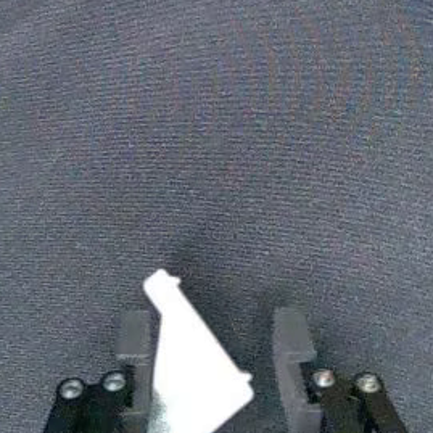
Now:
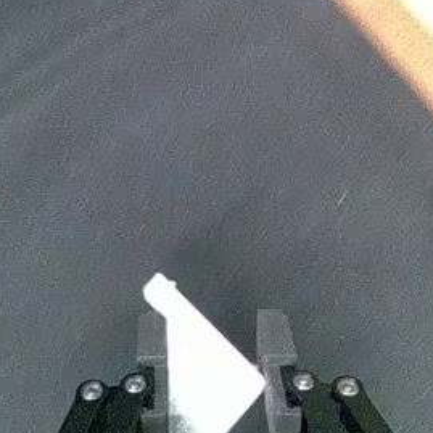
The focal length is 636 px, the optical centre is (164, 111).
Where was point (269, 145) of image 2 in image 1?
[324, 51]
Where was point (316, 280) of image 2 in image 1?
[374, 200]
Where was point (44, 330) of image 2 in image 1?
[71, 248]
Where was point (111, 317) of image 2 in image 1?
[146, 236]
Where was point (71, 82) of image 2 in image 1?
out of view
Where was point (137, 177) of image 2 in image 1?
[175, 84]
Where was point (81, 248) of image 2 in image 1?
[112, 161]
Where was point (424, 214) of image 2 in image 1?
out of view
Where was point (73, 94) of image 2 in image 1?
out of view
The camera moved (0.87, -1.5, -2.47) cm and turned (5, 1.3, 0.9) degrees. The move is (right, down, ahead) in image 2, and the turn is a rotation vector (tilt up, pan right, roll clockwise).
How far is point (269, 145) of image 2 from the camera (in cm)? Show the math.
Same point in image 1: (324, 51)
Lens distortion: small
With the camera's turn undone = (324, 51) rotated by (-5, -1.3, -0.9) degrees = (308, 104)
Parallax in y = 104 - 145 = -41 px
Pixels from centre = 104 - 111 = -7 px
Depth = (focal length * move down - pixels from centre * move ahead) / parallax = (636 * (-1.5) - (-7) * (-2.47)) / (-41) = (-954 - 17.29) / (-41) = -971.29 / (-41) = 23.7 cm
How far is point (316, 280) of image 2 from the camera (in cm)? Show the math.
Same point in image 1: (374, 200)
Lens distortion: small
With the camera's turn undone = (374, 200) rotated by (-5, -1.3, -0.9) degrees = (363, 253)
Parallax in x = 363 - 316 = 47 px
Pixels from centre = 363 - 164 = 199 px
Depth = (focal length * move right - pixels from centre * move ahead) / parallax = (636 * 0.87 - 199 * (-2.47)) / 47 = (553.32 - (-491.53)) / 47 = 1044.85 / 47 = 22.2 cm
